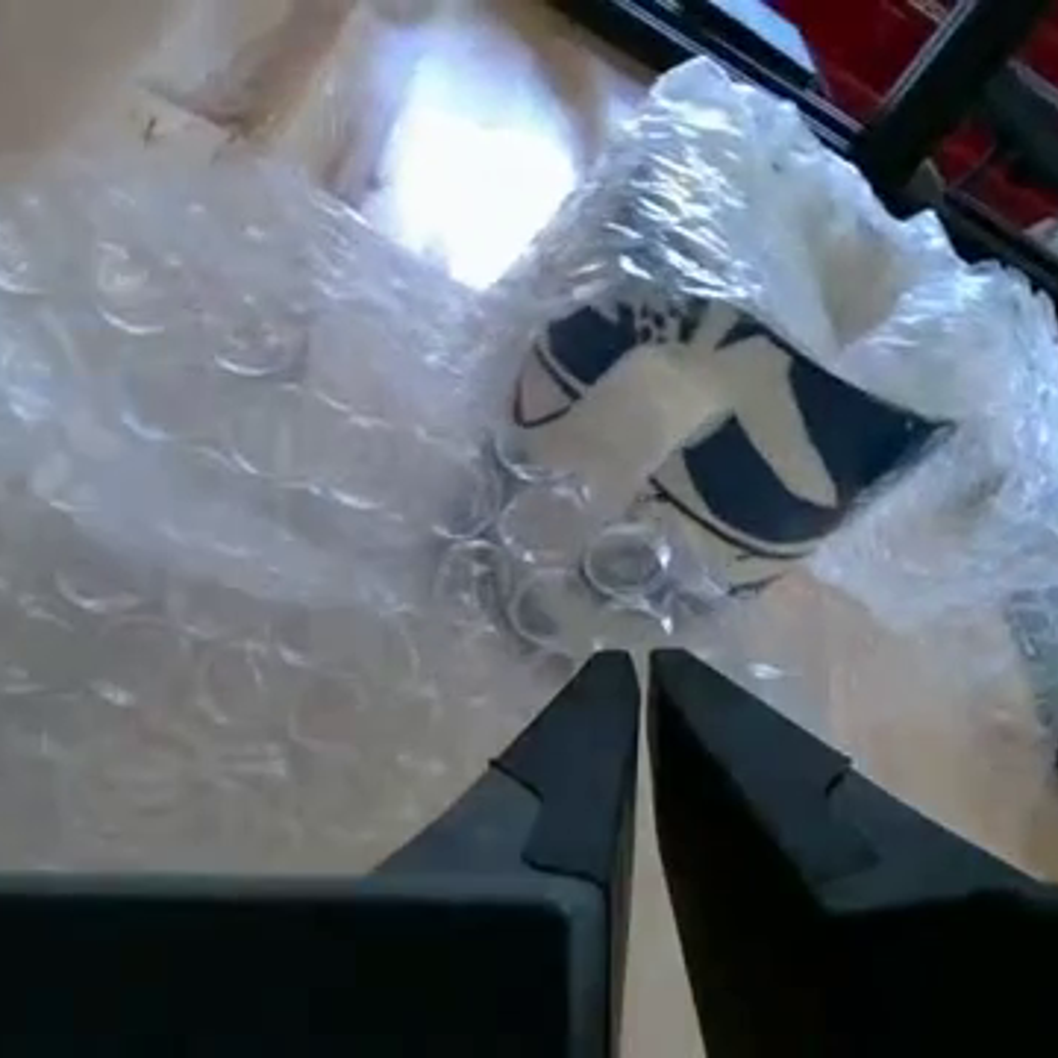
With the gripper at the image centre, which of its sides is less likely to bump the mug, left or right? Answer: left
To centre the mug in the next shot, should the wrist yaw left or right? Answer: right
